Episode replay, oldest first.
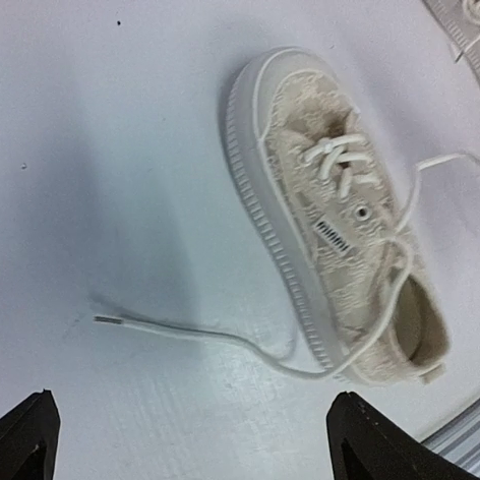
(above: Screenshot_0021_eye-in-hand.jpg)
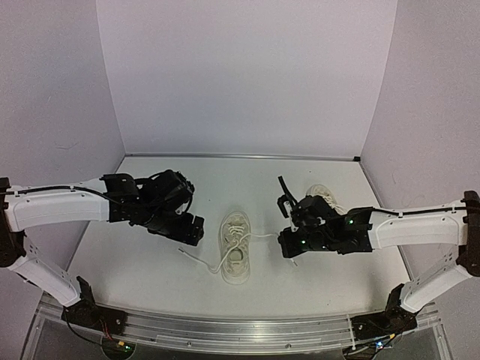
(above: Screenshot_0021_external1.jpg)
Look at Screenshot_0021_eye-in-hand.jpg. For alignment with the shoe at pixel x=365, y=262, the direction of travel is right.
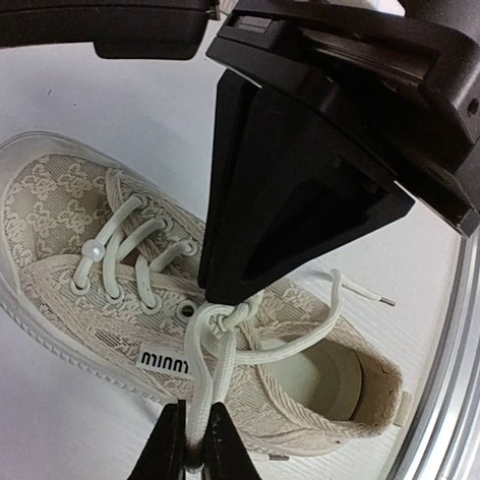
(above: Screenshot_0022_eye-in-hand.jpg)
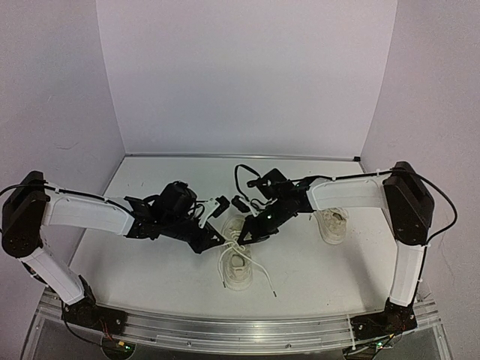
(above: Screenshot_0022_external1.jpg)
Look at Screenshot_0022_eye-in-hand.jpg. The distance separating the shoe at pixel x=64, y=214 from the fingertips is 11.4 centimetres.
